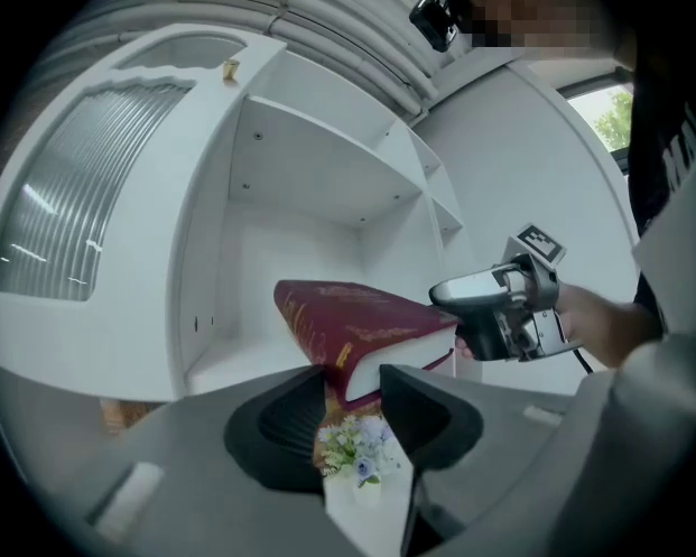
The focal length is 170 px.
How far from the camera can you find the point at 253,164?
0.24 metres

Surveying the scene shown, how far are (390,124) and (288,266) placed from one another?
0.55 metres

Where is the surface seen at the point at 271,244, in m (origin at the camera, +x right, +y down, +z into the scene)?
(-0.172, -0.076, 0.360)

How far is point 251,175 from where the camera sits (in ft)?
0.89

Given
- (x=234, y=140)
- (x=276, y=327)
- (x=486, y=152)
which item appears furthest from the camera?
(x=486, y=152)

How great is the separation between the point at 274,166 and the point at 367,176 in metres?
0.18

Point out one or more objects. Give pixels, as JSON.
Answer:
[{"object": "book", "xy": [356, 324]}]

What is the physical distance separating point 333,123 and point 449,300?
0.60m

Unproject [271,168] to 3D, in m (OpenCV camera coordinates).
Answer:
(-0.140, -0.202, 0.265)

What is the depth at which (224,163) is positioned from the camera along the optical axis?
0.17 m

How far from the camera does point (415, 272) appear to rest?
37.7 centimetres

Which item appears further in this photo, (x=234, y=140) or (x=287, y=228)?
(x=287, y=228)

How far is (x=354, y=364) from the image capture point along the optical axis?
3.25 inches

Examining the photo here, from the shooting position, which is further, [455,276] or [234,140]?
[455,276]

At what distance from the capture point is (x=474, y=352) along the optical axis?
0.533ft

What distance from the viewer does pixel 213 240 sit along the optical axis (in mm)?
216

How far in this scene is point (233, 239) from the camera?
0.31 m

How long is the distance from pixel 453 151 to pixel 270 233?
1.16 meters
